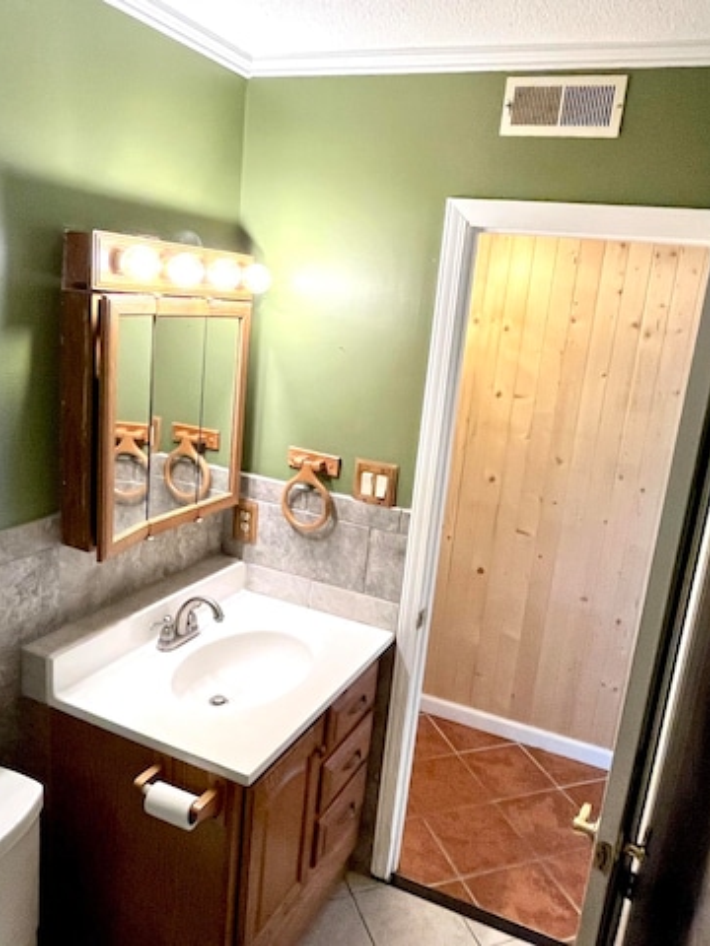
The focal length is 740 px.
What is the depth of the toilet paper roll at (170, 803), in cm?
157.8
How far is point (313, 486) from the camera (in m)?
2.255
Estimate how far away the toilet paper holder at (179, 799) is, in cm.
159.9
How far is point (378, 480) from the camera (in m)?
2.178
